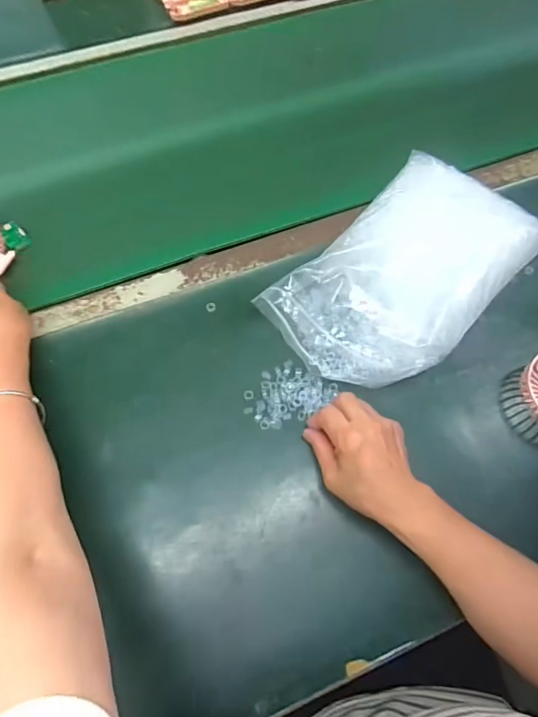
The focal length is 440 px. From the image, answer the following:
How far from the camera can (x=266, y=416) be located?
0.443 m

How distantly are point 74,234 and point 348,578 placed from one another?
539 mm

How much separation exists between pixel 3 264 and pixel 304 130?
0.433m

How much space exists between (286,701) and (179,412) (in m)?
0.262

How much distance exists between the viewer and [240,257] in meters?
0.522

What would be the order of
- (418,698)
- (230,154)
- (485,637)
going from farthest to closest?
(230,154) → (418,698) → (485,637)

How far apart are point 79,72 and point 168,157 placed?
0.172m

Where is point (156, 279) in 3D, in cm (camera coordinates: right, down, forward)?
(-12.8, -9.1, 51.4)

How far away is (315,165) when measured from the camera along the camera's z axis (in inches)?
23.73

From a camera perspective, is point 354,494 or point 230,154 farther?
point 230,154

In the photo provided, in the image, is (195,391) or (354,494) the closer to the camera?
(354,494)

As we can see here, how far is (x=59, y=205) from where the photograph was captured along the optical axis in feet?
1.976

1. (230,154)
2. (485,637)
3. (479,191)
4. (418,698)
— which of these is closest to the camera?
(485,637)

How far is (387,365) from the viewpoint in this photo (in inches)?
17.84

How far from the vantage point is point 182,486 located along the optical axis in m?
0.421

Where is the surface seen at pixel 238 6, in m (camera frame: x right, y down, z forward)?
(-0.049, -0.579, 0.724)

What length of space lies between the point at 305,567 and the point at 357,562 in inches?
1.84

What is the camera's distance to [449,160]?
1.940 ft

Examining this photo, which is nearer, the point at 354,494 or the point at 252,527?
the point at 354,494

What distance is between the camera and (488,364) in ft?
1.529

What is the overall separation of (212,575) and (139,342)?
24.3 centimetres

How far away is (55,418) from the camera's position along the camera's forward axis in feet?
1.468

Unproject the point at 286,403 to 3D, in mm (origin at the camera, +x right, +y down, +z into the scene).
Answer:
(18, 45, 448)
